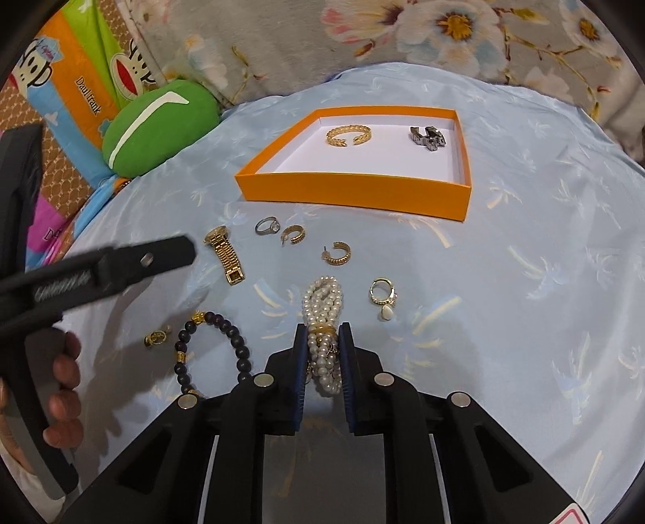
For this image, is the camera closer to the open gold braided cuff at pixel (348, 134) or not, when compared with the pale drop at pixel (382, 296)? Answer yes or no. No
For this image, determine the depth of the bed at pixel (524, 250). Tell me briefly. Looks like 13.5 centimeters.
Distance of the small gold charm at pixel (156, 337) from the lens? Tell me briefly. Looks like 14.9 centimeters.
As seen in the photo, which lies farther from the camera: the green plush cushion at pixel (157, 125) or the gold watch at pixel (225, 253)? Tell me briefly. The green plush cushion, by depth.
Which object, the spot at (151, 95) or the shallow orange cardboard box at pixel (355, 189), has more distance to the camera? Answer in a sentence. The spot at (151, 95) is deeper.
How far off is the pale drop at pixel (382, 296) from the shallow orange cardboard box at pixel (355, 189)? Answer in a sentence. That's roughly 8.7 centimeters.
